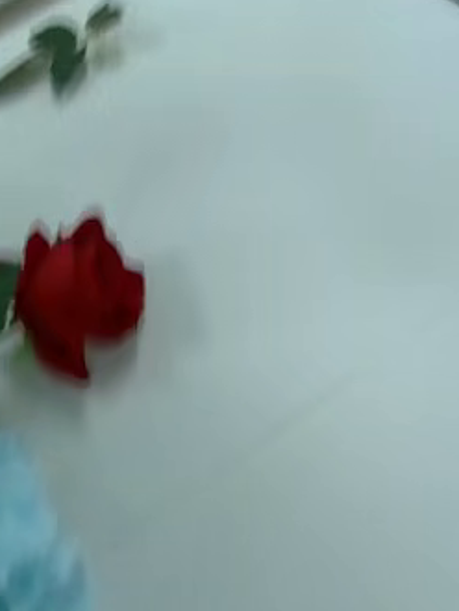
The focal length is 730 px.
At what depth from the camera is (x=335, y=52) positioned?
534mm

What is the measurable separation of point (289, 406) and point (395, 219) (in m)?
0.135

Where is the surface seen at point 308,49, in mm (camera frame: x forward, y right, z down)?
(544, 60, -196)

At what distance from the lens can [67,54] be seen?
59.4 centimetres

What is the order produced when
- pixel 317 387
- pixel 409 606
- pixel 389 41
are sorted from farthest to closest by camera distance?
pixel 389 41 > pixel 317 387 > pixel 409 606

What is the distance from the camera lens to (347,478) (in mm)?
376

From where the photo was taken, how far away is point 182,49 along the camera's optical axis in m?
0.581

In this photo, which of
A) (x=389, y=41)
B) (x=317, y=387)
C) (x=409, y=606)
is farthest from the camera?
(x=389, y=41)

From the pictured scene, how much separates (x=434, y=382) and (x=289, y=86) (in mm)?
253

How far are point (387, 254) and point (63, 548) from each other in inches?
9.55

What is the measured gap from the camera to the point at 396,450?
1.236 ft

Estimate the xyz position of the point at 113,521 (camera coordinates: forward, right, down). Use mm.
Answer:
(393, -62, 114)

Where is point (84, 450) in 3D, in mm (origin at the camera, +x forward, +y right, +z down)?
(418, -83, 82)

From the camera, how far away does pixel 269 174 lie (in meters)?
0.489

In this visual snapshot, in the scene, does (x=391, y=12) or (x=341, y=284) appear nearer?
(x=341, y=284)

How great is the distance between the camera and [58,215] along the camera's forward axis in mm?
517

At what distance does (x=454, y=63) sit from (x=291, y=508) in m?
0.323

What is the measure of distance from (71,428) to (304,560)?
0.500 feet

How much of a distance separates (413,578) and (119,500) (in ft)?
0.503

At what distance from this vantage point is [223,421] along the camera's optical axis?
0.407m

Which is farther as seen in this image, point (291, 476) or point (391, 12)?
point (391, 12)

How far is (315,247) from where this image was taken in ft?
1.480

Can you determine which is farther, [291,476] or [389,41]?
[389,41]
